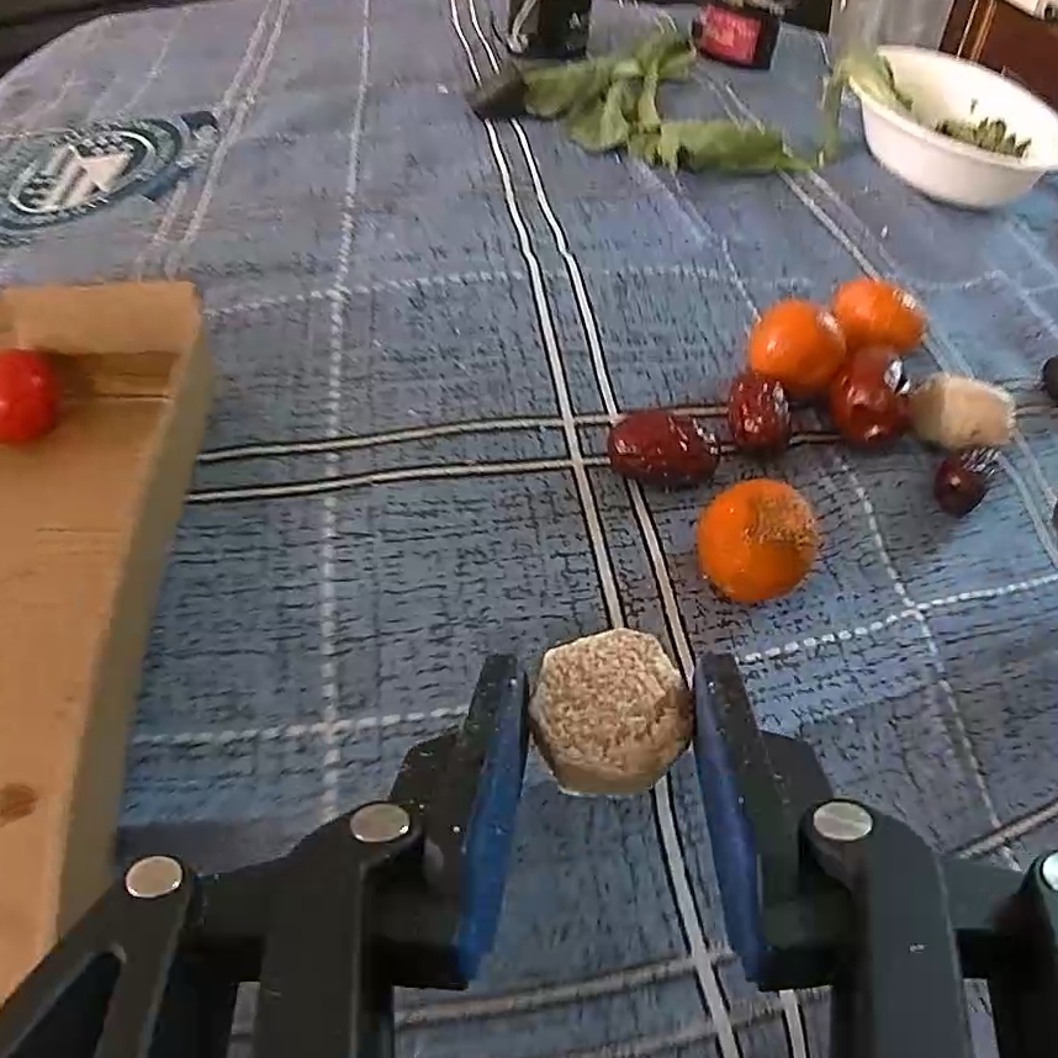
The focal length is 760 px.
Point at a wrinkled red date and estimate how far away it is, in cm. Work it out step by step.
Pixel: (661, 449)
Endpoints: (608, 447), (715, 447)
Span in pixels = 715 − 608 = 107 px
True span ≈ 3.1 cm
Depth = focal length × true span / span in pixels = 760 × 3.1 / 107 = 22.0 cm
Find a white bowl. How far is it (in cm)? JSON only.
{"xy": [941, 88], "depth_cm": 42.8}
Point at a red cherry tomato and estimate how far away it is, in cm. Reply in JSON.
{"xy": [10, 393], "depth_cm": 17.5}
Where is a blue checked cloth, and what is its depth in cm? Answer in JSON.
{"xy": [442, 299], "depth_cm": 26.0}
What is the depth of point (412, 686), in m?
0.167
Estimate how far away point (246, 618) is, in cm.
17.0
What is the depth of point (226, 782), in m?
0.142
